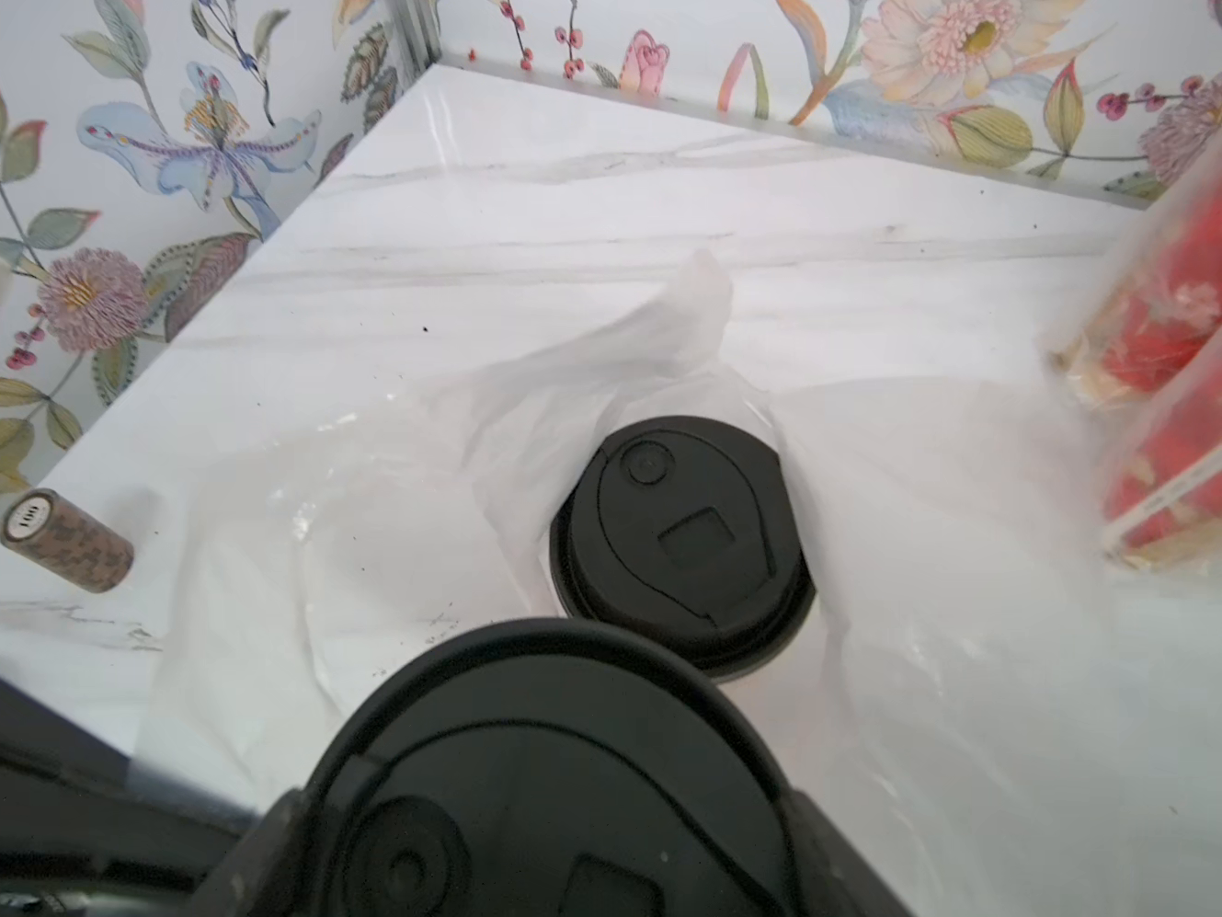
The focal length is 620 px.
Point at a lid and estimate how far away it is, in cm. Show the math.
Pixel: (551, 869)
Endpoints: (317, 837), (785, 837)
Apparent size = 785 − 317 = 468 px
Real size ≈ 6.4 cm
Depth = focal length × real size ÷ apparent size = 620 × 6.4 ÷ 468 = 8.5 cm
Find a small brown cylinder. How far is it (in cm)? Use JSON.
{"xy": [48, 529], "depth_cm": 38.1}
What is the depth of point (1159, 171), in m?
0.471
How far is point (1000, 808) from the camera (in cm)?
29.9
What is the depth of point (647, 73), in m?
0.621
